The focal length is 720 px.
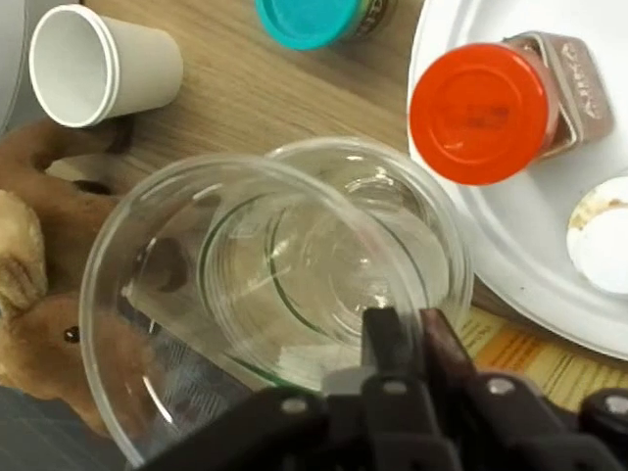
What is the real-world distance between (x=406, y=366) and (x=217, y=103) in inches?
11.58

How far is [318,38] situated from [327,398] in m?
0.21

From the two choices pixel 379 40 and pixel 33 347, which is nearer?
pixel 33 347

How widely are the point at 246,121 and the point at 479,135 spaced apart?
0.20 metres

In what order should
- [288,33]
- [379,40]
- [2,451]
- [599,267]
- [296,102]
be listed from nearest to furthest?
[599,267], [288,33], [379,40], [296,102], [2,451]

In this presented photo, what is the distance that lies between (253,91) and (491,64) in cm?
19.6

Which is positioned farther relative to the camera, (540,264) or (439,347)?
(540,264)

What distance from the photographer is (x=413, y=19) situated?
341mm

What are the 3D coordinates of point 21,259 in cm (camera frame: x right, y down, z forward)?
(-11.8, 1.0, 28.4)

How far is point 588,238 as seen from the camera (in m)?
0.23

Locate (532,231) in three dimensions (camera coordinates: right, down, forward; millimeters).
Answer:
(96, -2, 323)

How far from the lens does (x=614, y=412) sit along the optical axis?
120 mm

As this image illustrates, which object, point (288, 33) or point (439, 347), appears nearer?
point (439, 347)

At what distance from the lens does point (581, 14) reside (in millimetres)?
304

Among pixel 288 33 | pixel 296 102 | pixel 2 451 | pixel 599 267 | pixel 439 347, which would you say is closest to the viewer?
pixel 439 347

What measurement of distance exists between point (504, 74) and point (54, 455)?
242.4 centimetres

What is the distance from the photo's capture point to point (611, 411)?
0.396 ft

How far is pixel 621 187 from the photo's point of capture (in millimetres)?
238

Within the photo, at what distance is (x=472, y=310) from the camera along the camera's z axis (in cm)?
34.0

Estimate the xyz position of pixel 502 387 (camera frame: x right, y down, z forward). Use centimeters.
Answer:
(3.3, 2.7, 12.9)

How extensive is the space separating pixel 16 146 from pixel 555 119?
0.900 ft

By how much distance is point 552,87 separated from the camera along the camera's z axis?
226 mm

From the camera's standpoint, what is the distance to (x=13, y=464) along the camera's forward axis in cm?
247.1
